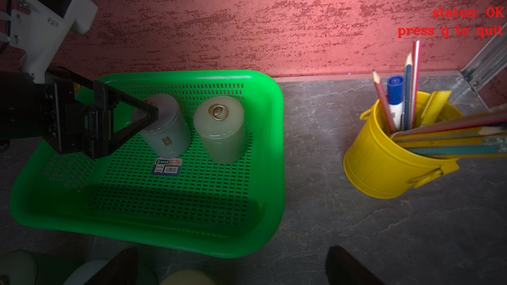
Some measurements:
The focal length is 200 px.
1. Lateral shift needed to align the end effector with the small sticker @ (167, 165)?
Left by 0.118 meters
